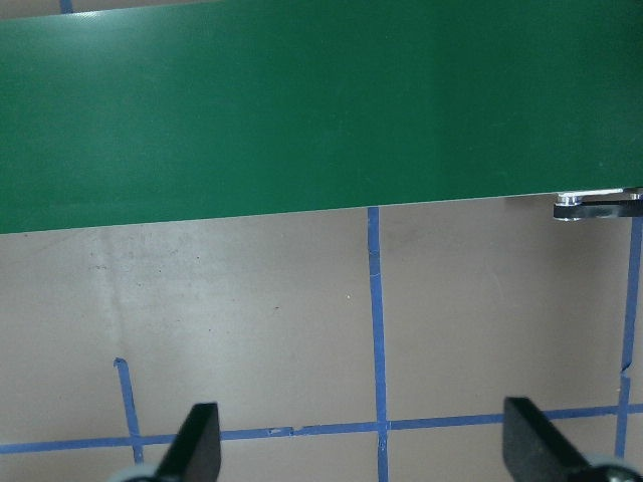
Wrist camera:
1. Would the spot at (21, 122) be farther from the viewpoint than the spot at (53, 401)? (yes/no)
no
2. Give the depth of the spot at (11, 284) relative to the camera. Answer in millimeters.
431
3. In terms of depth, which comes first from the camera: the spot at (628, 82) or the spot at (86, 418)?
spot at (628, 82)
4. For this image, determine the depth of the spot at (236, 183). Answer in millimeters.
342
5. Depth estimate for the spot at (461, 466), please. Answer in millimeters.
468
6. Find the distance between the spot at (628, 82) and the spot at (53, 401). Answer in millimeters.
562
